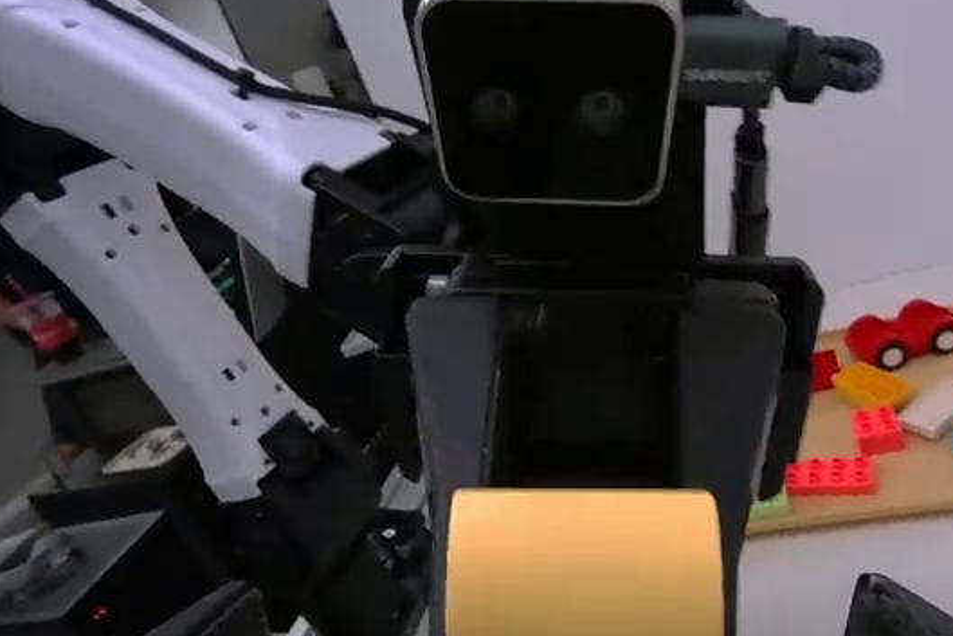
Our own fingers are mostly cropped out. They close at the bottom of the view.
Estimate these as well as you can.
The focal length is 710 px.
The paler yellow block at (586, 611) is the target. How far do I shift sideways and vertically to align in m?
right 0.003 and up 0.015
